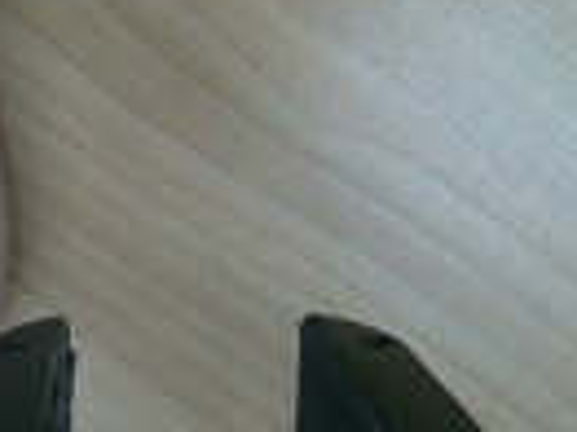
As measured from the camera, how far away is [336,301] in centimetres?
21.1

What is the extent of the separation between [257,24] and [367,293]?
0.207 feet

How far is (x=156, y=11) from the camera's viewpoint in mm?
212

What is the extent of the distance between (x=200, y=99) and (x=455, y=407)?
13.6 cm

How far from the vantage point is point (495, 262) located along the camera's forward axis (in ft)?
0.719

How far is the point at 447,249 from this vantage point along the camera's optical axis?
21.7 cm

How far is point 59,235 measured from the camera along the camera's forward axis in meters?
0.201

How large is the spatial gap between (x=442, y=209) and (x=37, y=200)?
0.287ft

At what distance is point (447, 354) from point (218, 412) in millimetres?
51

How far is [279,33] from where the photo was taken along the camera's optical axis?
0.217m

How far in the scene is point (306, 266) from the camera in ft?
0.692

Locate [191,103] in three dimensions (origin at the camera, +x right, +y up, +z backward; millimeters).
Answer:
(-21, 24, -211)

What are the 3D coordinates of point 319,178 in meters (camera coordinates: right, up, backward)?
(0.006, 0.008, -0.214)

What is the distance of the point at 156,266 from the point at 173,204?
1.4cm

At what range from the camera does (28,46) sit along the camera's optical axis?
206 millimetres

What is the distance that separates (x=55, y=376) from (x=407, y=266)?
0.428 feet

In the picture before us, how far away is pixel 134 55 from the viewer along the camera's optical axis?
21.0 centimetres

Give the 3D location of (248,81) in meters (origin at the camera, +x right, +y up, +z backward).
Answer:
(-0.009, 0.029, -0.214)
